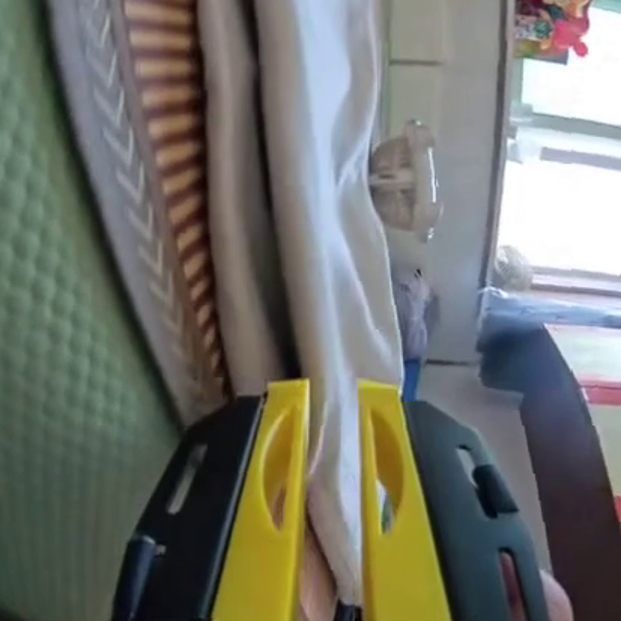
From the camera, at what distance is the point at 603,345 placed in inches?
65.73

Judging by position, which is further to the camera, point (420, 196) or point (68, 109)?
point (420, 196)

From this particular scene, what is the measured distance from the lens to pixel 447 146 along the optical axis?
1941 millimetres

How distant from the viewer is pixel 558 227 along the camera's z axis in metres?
2.31

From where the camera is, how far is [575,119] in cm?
196.5

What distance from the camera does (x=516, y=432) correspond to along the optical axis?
199.9cm

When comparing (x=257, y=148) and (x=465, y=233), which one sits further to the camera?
(x=465, y=233)

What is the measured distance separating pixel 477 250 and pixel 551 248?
2.106ft

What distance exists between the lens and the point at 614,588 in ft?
2.71

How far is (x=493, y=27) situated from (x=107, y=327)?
7.211ft

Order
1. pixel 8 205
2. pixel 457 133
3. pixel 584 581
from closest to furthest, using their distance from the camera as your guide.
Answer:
pixel 8 205 < pixel 584 581 < pixel 457 133

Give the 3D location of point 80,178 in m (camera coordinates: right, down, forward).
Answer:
(-0.072, -0.044, 0.121)

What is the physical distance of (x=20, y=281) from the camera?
10.9 cm

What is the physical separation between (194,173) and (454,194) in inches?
82.15

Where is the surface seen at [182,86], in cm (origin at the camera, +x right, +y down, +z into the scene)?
(-5.6, -9.9, 17.2)

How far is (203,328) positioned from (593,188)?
270.4 centimetres

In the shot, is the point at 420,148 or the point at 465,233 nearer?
the point at 420,148

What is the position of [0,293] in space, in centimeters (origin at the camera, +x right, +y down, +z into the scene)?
(-8.9, -0.8, 10.5)

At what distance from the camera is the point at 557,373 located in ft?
5.32

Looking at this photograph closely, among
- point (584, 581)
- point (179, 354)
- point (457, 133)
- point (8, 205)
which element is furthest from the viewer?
point (457, 133)

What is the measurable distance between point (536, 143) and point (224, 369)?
2264 millimetres

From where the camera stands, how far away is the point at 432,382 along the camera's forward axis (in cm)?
242.6

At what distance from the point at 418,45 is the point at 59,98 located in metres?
2.07
